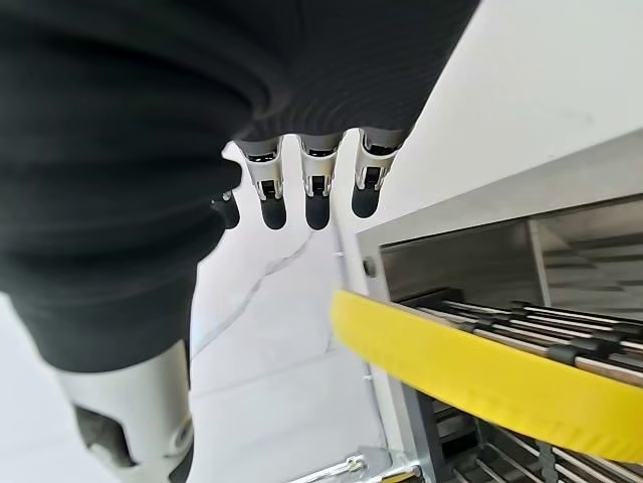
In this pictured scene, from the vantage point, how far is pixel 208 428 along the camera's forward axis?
0.516 metres

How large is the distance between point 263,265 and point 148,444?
0.460 meters

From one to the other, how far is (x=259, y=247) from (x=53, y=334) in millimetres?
474

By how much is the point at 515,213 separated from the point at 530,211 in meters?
0.011

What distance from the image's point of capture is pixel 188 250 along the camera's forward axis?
0.060 meters

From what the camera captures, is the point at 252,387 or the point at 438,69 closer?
the point at 438,69

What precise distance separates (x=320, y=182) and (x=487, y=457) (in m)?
0.390

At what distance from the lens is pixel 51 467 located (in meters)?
0.458

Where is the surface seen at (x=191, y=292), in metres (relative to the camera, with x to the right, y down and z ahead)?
(-0.025, 0.008, 0.070)

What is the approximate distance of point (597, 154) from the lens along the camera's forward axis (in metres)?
0.149

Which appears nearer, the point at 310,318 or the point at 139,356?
the point at 139,356

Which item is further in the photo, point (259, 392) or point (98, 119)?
point (259, 392)

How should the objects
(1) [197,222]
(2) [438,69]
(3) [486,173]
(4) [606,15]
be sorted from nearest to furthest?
(1) [197,222], (2) [438,69], (4) [606,15], (3) [486,173]

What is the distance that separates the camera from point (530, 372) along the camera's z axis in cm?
12.5

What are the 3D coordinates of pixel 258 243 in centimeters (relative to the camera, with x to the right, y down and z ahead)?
(-7.8, -2.4, 52.6)

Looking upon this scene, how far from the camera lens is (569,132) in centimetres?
16.3

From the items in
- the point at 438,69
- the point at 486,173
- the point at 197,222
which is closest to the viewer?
the point at 197,222

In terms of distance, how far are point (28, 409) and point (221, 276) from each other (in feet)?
1.071

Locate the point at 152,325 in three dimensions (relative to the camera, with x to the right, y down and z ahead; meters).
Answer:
(-0.030, 0.013, 0.061)

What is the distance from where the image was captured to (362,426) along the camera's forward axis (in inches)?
21.90

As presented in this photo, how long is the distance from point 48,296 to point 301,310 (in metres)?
0.497

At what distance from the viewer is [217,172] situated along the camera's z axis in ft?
0.203

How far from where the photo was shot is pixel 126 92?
0.043 meters
